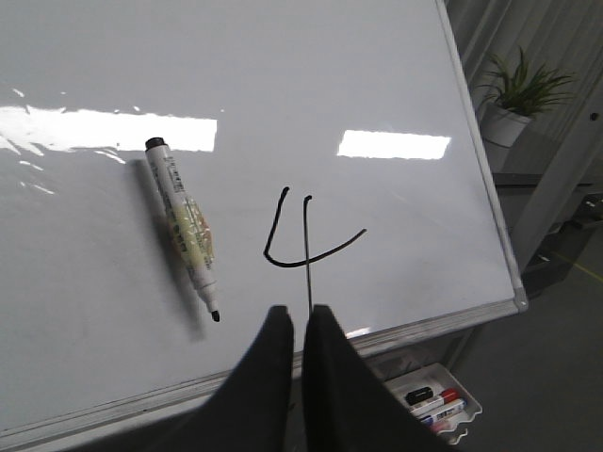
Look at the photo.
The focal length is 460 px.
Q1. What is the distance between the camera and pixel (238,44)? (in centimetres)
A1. 41.4 cm

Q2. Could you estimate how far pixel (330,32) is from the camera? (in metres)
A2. 0.498 m

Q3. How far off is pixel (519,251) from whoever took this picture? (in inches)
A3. 24.8 in

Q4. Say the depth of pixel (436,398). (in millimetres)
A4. 628 mm

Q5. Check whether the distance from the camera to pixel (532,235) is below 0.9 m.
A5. yep

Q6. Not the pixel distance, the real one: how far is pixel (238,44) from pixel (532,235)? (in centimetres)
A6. 44.9 cm

